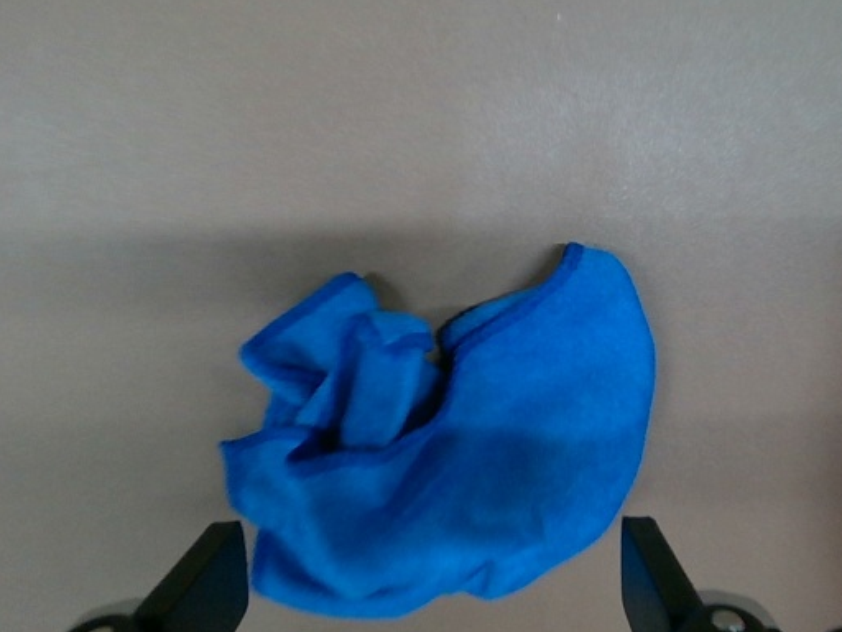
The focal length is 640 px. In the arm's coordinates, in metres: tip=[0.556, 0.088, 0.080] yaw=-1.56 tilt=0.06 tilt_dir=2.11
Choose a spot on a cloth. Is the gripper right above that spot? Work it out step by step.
Cloth: at (472, 460)
Where the gripper would land: (452, 440)
Offset right in the picture ≈ 0.008 m
Offset up in the picture ≈ -0.006 m
Picture right, in the arm's axes = (cos(yaw), sin(yaw)) = (cos(-1.56), sin(-1.56)) = (0.011, -1.000)
Picture up, in the arm's axes = (-sin(yaw), cos(yaw)) = (1.000, 0.011)
Move = offset right × picture right + offset up × picture up = 0.008 × (0.011, -1.000) + (-0.006) × (1.000, 0.011) = (-0.006, -0.008) m
Goal = tip + move = (0.556, 0.088) + (-0.006, -0.008) = (0.550, 0.080) m
Length of the move = √((-0.006)² + (-0.008)²) = 0.010 m
Lined up (within 0.02 m)? 0.010 < 0.02, so yes
